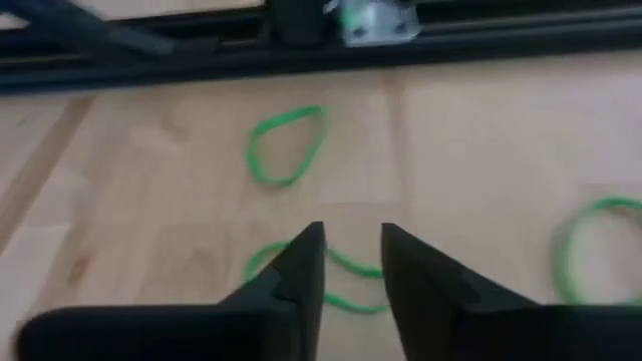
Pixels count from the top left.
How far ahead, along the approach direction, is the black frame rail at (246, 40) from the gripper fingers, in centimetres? 18.2 cm in the pointing direction.
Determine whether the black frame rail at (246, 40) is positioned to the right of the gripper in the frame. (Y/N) N
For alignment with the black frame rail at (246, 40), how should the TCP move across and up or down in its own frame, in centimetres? Shift 7.1 cm to the left and 7.0 cm up.
